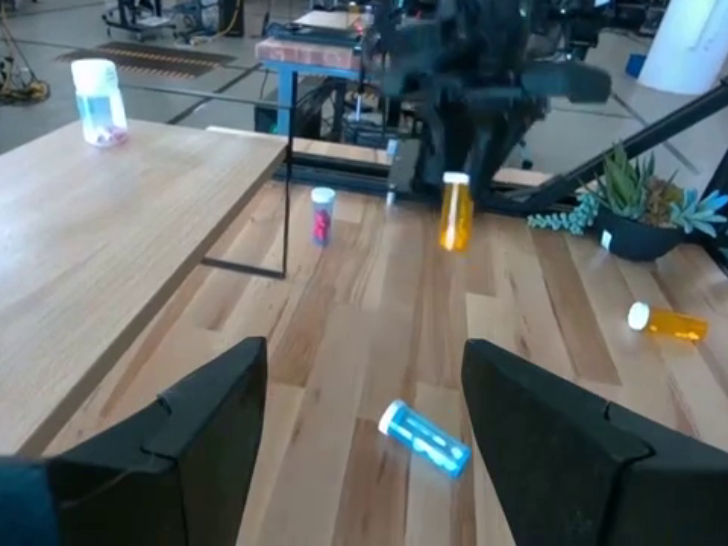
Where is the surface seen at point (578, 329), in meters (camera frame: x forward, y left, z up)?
(0.502, -0.212, -0.057)

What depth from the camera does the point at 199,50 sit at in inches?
183.29

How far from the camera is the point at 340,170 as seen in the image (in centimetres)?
73.9

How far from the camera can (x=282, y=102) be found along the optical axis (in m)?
1.750

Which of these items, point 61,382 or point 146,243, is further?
point 146,243

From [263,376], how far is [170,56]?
4.965m

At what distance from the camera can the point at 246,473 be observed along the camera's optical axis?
8.6cm

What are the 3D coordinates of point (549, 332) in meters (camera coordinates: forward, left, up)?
(0.494, -0.181, -0.059)

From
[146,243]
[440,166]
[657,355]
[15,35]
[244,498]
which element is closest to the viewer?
[244,498]

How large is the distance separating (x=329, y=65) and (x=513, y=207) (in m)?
1.218

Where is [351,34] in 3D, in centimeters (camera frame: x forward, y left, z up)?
(181.9, 5.1, 88.5)

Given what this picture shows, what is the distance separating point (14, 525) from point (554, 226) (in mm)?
710

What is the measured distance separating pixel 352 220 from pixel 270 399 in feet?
1.034

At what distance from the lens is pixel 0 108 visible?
9.972 feet

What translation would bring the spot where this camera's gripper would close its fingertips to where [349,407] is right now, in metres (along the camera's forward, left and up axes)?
(0.274, 0.014, -0.085)

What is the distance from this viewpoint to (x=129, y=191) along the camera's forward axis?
329 millimetres

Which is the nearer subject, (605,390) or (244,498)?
(244,498)

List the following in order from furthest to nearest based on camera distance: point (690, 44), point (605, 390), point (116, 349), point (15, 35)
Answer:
point (15, 35) → point (690, 44) → point (605, 390) → point (116, 349)

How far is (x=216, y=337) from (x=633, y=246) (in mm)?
499

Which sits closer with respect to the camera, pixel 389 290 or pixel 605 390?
pixel 605 390

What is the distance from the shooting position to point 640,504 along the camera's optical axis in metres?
0.059

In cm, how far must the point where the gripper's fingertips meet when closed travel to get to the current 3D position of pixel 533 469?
4.0

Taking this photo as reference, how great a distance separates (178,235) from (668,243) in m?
0.562

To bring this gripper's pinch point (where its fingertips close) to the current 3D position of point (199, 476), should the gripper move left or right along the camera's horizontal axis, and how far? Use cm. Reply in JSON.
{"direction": "left", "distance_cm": 2.3}

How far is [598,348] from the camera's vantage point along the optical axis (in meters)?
0.482

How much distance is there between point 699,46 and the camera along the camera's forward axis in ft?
12.745

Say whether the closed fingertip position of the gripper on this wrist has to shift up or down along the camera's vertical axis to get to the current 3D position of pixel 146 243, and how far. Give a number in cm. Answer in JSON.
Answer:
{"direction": "up", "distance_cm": 3.7}
